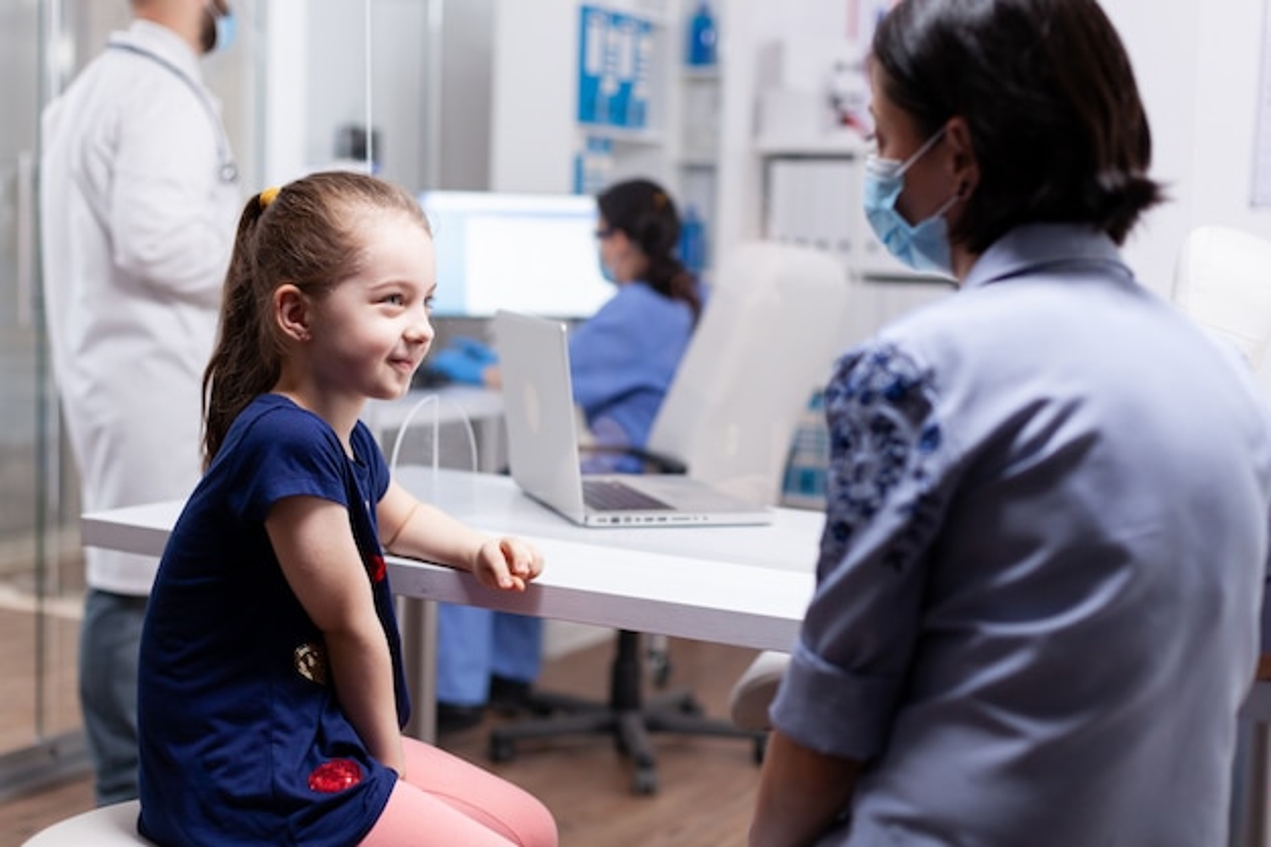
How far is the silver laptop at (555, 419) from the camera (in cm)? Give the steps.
Opposite edges: (500, 312), (736, 525)
True size ≈ 39.7 cm
Apparent size = √((736 − 500)² + (525 − 312)²) = 318 px
Focal length ≈ 1670 px
Distance = focal length × true size ÷ apparent size = 1670 × 39.7 ÷ 318 = 208.5 cm
